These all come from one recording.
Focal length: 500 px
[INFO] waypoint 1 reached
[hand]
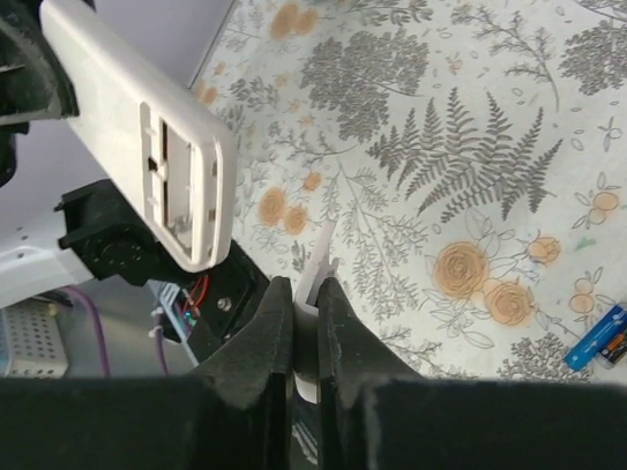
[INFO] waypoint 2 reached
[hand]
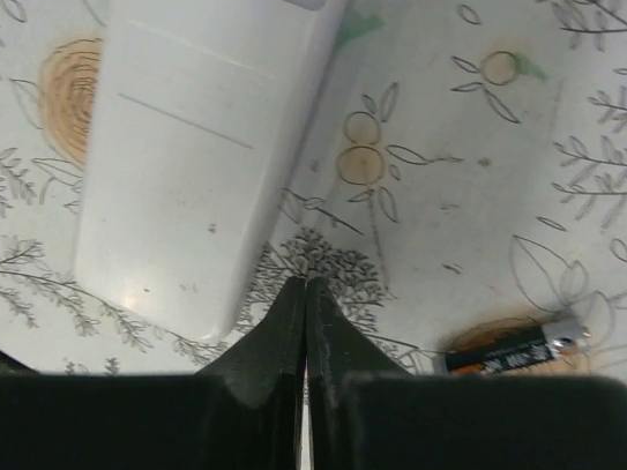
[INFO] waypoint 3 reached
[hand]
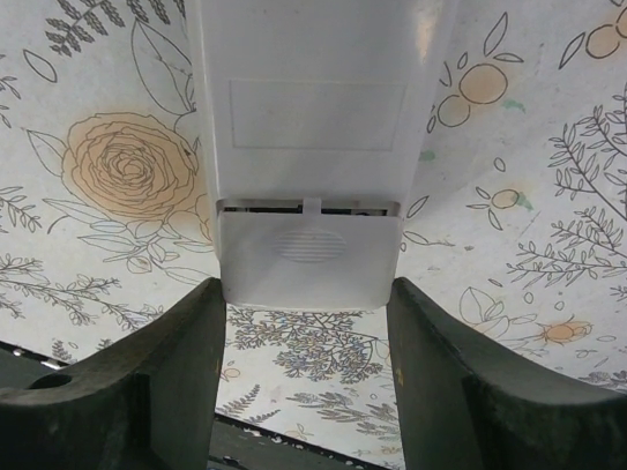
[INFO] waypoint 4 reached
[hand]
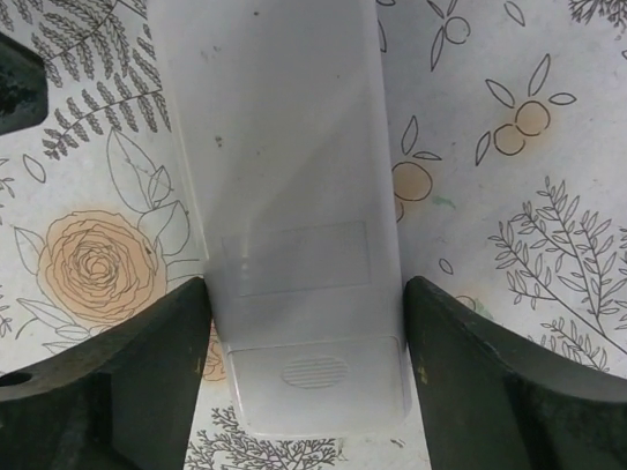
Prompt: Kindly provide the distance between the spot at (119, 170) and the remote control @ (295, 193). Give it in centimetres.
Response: about 5.6 cm

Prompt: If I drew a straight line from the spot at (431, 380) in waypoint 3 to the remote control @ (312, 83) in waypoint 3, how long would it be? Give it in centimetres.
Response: about 6.4 cm

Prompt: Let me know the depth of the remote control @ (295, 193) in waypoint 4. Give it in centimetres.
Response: about 12.6 cm

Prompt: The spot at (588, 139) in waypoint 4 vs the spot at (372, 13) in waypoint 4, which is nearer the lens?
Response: the spot at (372, 13) in waypoint 4

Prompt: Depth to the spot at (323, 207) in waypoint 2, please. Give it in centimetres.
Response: about 14.3 cm

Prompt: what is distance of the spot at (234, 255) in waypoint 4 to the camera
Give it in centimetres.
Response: about 13.2 cm

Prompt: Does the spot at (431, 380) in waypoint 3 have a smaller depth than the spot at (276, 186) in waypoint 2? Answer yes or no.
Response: yes

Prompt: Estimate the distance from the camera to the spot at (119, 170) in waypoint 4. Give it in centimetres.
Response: about 14.5 cm

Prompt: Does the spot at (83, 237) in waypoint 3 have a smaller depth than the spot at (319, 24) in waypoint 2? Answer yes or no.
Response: no

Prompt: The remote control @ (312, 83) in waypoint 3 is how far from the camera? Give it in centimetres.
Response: about 10.4 cm

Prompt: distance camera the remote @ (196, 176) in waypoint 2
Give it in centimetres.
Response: about 12.8 cm

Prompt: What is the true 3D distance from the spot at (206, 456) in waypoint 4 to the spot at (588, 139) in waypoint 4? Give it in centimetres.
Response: about 16.0 cm

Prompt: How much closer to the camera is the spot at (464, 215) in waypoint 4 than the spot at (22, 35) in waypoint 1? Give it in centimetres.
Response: 6.0 cm

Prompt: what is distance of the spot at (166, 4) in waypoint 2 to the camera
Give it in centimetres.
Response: about 11.3 cm

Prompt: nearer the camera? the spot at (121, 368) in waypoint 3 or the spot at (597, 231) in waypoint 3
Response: the spot at (121, 368) in waypoint 3

